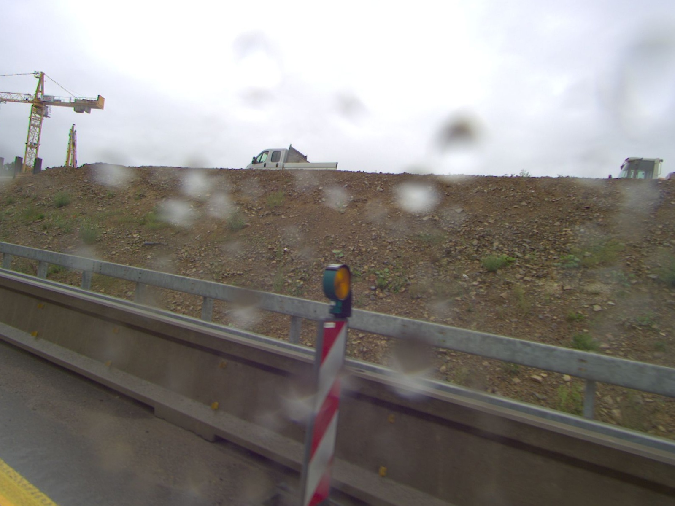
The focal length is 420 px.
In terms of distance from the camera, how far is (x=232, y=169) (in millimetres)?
19583

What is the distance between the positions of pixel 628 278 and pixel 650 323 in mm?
1578

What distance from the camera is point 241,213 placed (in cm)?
1409

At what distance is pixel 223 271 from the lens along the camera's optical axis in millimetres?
10430

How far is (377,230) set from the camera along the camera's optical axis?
11.7 m

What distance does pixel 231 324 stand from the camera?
8.04 m

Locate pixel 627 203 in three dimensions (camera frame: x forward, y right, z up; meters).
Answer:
(10.61, 7.22, 1.17)

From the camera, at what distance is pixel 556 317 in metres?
7.36

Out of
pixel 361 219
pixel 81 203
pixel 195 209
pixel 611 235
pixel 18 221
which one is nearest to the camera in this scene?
pixel 611 235

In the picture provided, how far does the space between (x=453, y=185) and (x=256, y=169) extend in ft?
30.8

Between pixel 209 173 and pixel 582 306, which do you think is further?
pixel 209 173

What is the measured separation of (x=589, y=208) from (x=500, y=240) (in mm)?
2585

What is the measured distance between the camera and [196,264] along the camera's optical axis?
10.9 m

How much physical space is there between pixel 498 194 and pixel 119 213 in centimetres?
1357

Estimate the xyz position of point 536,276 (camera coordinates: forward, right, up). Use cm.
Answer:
(875, 412, -48)

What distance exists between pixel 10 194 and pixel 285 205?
17616mm

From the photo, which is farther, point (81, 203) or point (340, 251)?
point (81, 203)

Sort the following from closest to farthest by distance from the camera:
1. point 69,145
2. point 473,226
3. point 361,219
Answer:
point 473,226 → point 361,219 → point 69,145

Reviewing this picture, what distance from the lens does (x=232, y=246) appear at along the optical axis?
12.0 m

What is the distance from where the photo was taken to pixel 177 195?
1673 cm

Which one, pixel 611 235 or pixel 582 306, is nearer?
pixel 582 306

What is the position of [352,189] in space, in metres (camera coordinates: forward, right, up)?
(14.48, 0.51, 2.09)

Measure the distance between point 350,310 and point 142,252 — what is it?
11.4m
